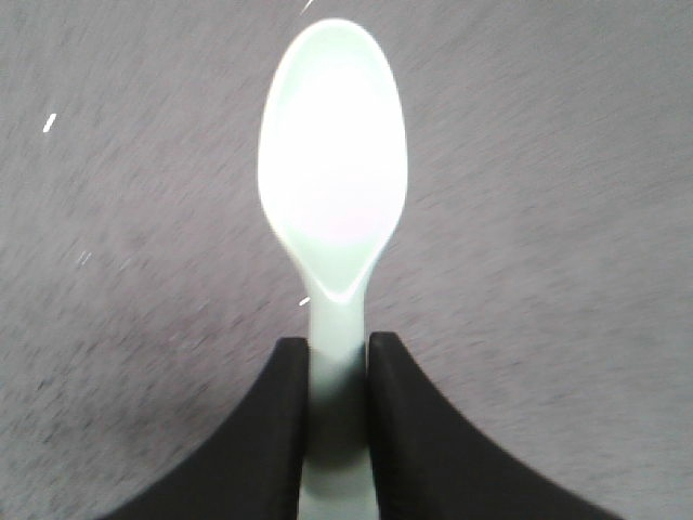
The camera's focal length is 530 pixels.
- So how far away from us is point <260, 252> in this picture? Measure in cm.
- 36.5 centimetres
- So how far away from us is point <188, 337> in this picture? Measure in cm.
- 33.0 centimetres
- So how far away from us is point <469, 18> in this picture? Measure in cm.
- 52.1 centimetres
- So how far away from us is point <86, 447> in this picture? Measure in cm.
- 29.2 centimetres
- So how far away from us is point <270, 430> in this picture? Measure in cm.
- 8.0 centimetres
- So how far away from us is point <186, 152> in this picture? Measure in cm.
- 38.5 centimetres
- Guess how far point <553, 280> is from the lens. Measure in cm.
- 41.6 centimetres
